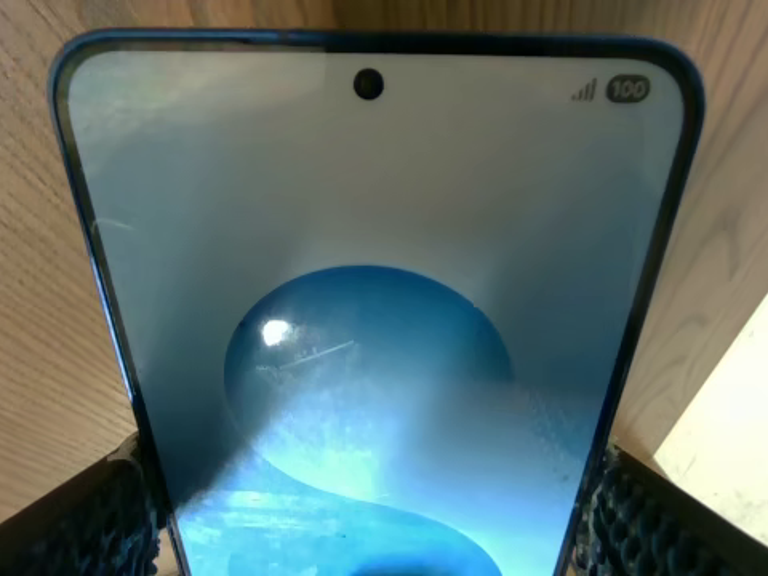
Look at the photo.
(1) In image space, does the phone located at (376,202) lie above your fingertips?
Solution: yep
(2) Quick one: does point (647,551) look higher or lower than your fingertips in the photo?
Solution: lower
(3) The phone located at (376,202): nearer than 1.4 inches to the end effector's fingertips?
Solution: nope
